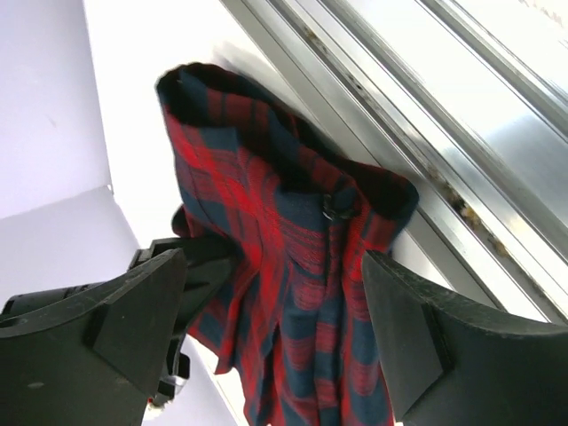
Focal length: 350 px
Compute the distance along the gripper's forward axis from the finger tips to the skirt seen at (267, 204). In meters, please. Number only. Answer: 0.043
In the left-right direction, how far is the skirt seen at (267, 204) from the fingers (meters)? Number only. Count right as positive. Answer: -0.004
